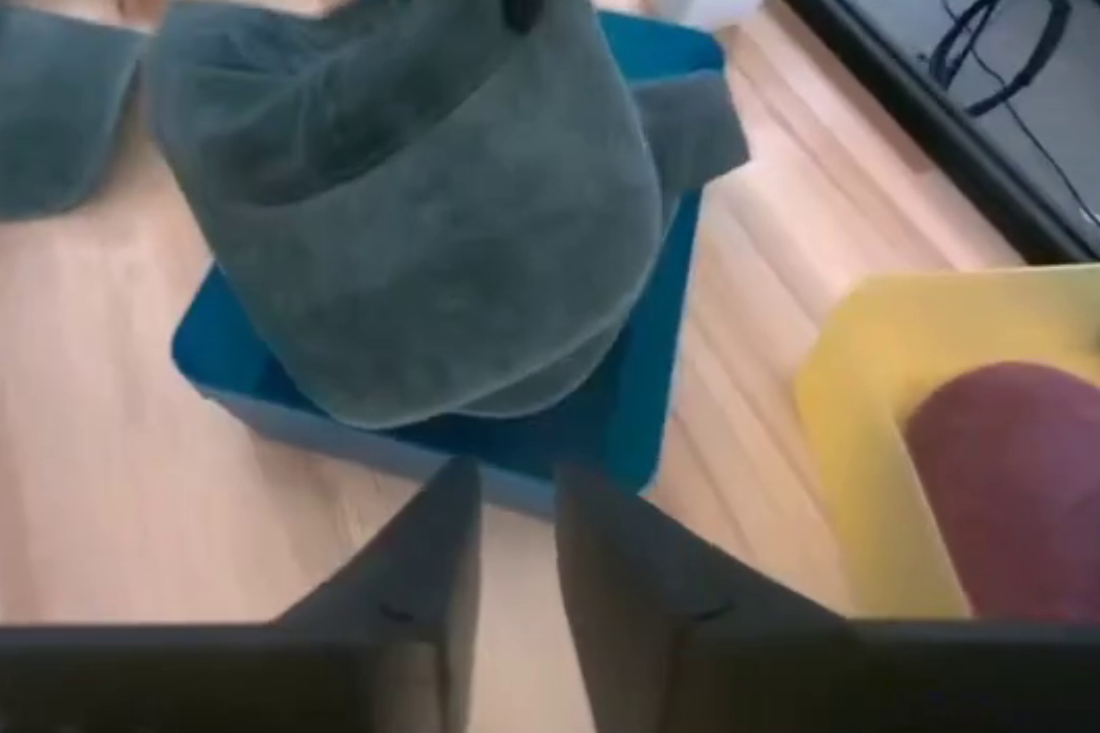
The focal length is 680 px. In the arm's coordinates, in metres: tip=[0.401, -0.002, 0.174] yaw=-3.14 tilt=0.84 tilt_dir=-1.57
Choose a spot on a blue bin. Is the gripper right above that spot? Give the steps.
Blue bin: pixel (598, 432)
Where the gripper would land: (485, 631)
Gap right in the image ≈ 0.053 m
Gap up in the image ≈ 0.085 m
Image right, in the arm's axes = (cos(yaw), sin(yaw)) = (cos(-3.14), sin(-3.14)) = (-1.000, -0.002)
Image up, in the arm's axes = (-sin(yaw), cos(yaw)) = (0.002, -1.000)
Move = gap right × image right + gap up × image up = 0.053 × (-1.000, -0.002) + 0.085 × (0.002, -1.000) = (-0.053, -0.085) m
Target = tip + move = (0.401, -0.002) + (-0.053, -0.085) = (0.348, -0.087) m
Distance to move = √((-0.053)² + (-0.085)²) = 0.100 m
Lined up (within 0.02 m)? 0.100 ≥ 0.02, so no
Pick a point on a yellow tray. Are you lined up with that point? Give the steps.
Yellow tray: pixel (917, 327)
Where the gripper would land: (485, 631)
Gap right in the image ≈ 0.195 m
Gap up in the image ≈ 0.124 m
Image right, in the arm's axes = (cos(yaw), sin(yaw)) = (cos(-3.14), sin(-3.14)) = (-1.000, -0.002)
Image up, in the arm's axes = (-sin(yaw), cos(yaw)) = (0.002, -1.000)
Move = gap right × image right + gap up × image up = 0.195 × (-1.000, -0.002) + 0.124 × (0.002, -1.000) = (-0.195, -0.124) m
Target = tip + move = (0.401, -0.002) + (-0.195, -0.124) = (0.206, -0.126) m
Distance to move = √((-0.195)² + (-0.124)²) = 0.231 m
Lined up (within 0.02 m)? 0.231 ≥ 0.02, so no
